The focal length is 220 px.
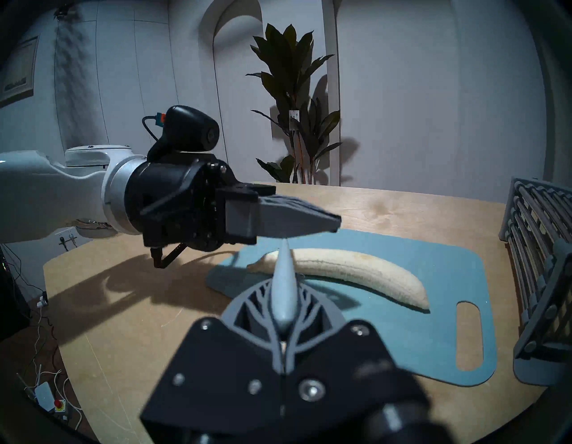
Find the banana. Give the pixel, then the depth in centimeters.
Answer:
[356,273], 19.9 centimeters

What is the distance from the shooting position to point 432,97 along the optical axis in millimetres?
1169

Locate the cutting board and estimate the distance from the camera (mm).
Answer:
[463,278], 196 mm

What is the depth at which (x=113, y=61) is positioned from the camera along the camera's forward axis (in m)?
1.563

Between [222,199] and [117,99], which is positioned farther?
[117,99]

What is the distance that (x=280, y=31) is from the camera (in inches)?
53.55

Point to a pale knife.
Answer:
(283, 273)

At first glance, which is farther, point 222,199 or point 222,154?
point 222,154

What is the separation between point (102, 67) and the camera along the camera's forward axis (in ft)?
4.914

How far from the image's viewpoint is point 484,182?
1109 millimetres

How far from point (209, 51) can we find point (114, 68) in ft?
2.993

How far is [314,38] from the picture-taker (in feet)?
4.139

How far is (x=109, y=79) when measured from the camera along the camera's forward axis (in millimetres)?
1586

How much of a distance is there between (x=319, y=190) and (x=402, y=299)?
400 mm

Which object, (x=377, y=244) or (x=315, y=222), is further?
(x=377, y=244)

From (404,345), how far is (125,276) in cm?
31.7

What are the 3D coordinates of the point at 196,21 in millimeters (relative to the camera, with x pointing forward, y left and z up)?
(1718, 822, 1922)

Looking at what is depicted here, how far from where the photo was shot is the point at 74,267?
292mm

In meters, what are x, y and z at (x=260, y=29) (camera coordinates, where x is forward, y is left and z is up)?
(1.617, 0.193, 1.632)

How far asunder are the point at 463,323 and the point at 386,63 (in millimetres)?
1645
